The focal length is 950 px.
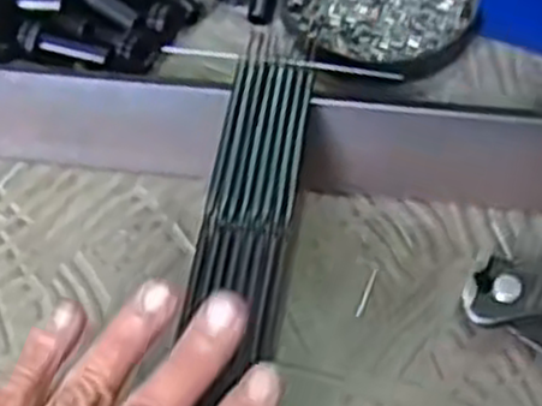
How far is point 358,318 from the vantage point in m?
0.341

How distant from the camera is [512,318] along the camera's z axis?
0.328m

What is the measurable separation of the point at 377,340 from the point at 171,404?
87 mm

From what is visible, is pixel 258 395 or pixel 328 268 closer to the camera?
pixel 258 395

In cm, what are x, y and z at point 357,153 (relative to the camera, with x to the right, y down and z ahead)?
(3.4, -1.9, 36.9)

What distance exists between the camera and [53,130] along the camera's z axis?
1.246 ft

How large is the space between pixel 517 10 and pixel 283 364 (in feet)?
0.582

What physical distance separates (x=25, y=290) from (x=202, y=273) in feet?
0.227

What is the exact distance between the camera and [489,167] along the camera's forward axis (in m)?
0.368

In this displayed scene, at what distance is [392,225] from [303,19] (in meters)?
0.104

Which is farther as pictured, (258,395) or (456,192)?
(456,192)

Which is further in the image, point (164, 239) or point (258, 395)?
point (164, 239)

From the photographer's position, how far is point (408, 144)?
36.9 centimetres

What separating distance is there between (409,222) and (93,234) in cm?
12.0

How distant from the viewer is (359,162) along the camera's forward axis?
1.212ft

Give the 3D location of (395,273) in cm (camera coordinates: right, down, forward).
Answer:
(4.6, 2.6, 35.1)

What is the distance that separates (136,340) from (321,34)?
0.566ft

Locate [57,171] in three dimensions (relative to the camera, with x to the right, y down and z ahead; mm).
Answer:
(-84, -13, 379)

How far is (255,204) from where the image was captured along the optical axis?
346 millimetres

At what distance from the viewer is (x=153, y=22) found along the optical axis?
39.7 cm

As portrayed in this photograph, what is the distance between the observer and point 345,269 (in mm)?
352
